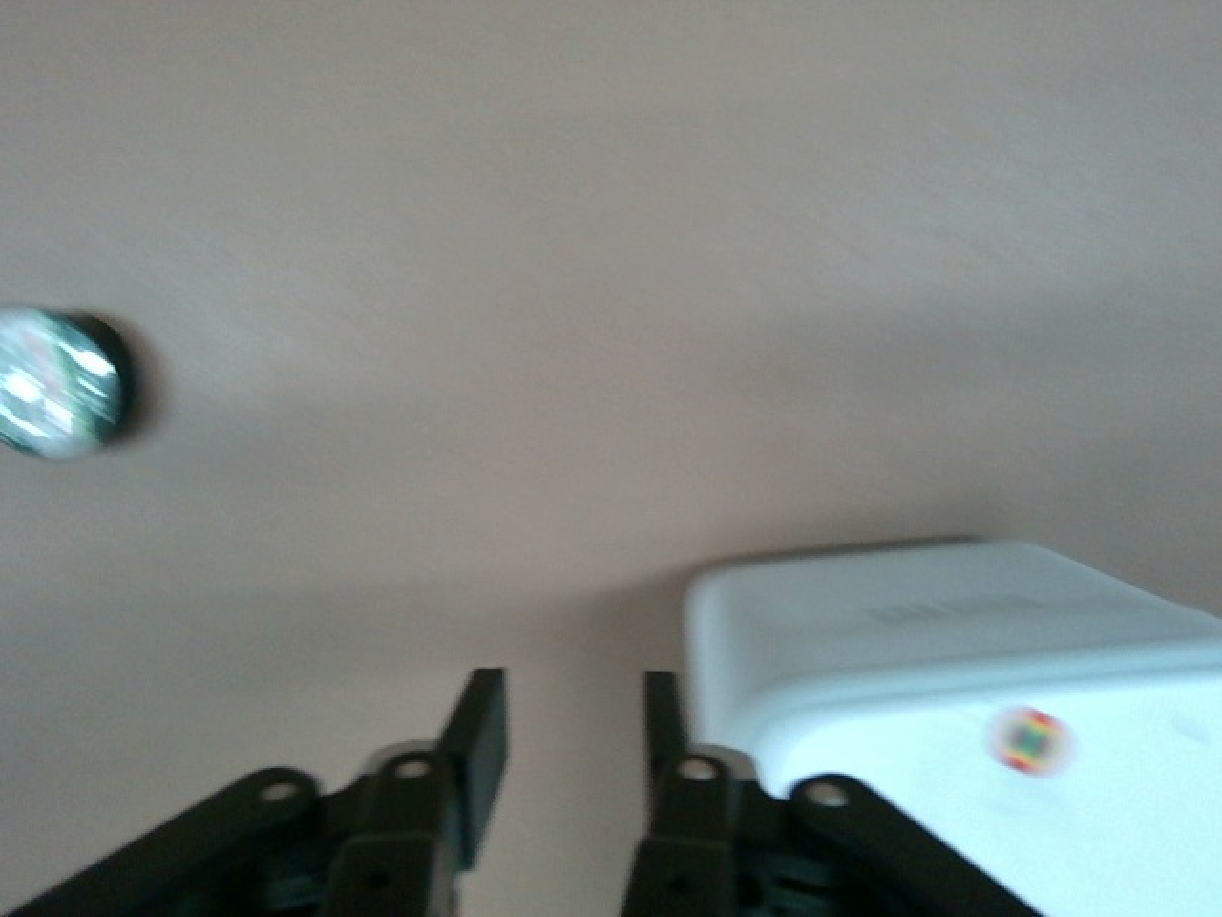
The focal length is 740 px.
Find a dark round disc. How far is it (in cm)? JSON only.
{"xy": [56, 383], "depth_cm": 25.8}
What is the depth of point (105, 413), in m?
0.264
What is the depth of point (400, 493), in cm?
28.7
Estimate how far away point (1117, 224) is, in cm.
27.5
